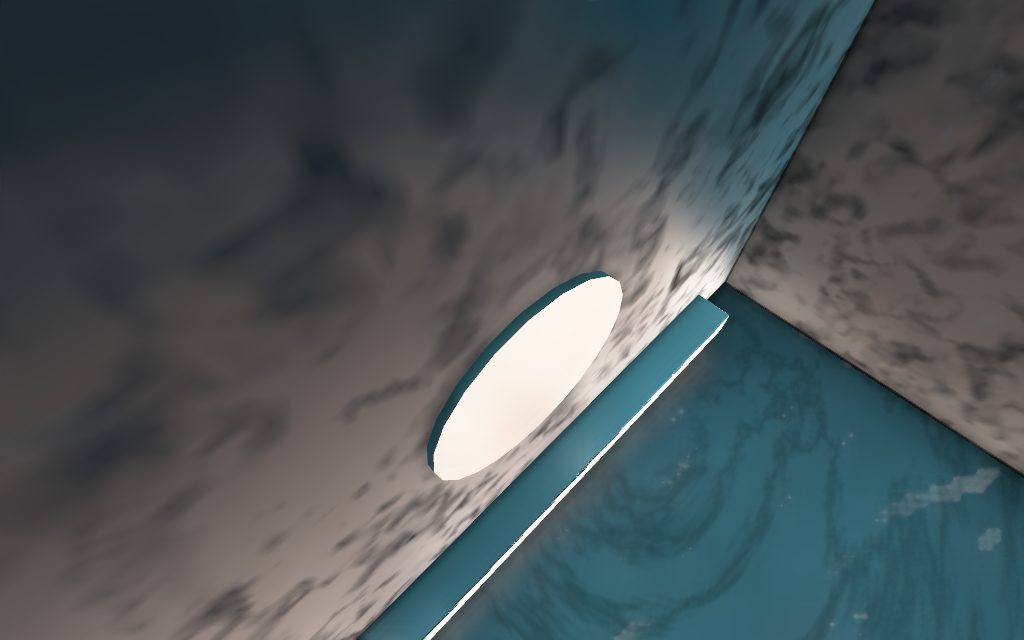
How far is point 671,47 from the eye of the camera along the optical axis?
151 mm

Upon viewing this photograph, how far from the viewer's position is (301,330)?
0.371 ft

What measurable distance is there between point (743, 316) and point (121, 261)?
1.742 ft

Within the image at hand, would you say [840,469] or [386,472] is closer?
[386,472]

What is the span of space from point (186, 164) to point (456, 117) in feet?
0.180

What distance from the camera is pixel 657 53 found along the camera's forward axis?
14.8cm

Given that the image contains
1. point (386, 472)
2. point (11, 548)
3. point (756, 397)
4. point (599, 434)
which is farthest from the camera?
point (756, 397)

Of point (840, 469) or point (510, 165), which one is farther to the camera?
point (840, 469)

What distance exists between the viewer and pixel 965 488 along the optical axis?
1.328ft

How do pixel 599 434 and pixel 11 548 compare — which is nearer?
pixel 11 548

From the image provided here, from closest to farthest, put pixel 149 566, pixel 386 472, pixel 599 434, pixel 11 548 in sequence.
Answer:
1. pixel 11 548
2. pixel 149 566
3. pixel 386 472
4. pixel 599 434

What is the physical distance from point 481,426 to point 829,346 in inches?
16.35

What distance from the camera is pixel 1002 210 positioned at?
0.967 feet

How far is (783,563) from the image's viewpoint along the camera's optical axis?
0.390 m

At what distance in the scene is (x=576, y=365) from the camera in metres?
0.288

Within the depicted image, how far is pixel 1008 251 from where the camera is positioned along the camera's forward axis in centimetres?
30.7

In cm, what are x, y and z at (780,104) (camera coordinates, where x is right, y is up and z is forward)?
(15.5, 12.4, 27.0)

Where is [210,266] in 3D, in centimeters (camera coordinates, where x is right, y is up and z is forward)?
(-5.6, 1.0, 8.7)

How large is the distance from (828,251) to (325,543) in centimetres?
43.7

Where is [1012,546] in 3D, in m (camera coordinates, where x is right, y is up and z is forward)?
(0.407, -0.184, 0.381)

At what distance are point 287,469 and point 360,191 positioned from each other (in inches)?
3.72

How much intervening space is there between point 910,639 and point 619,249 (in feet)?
1.301

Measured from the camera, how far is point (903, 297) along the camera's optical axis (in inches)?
15.02
